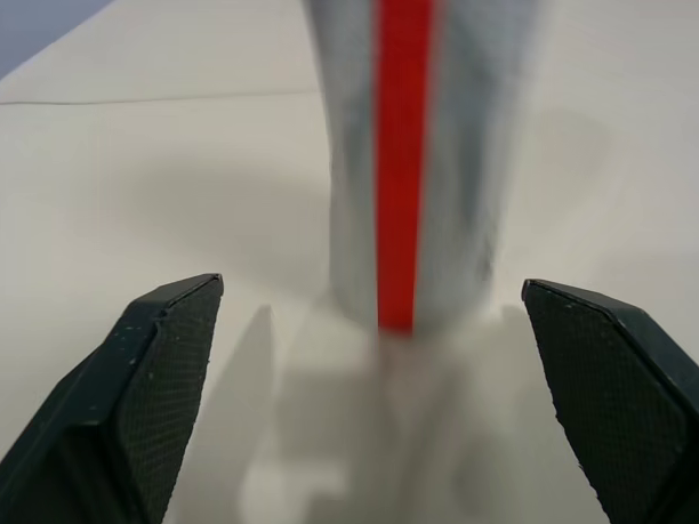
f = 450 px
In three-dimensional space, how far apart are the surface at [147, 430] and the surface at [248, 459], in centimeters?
4.8 cm
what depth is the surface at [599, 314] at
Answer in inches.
2.9 in
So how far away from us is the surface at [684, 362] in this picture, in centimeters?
6.4 cm
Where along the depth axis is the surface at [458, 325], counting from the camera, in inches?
4.8 in
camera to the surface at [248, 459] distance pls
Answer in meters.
0.108 m
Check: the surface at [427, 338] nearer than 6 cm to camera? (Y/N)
N
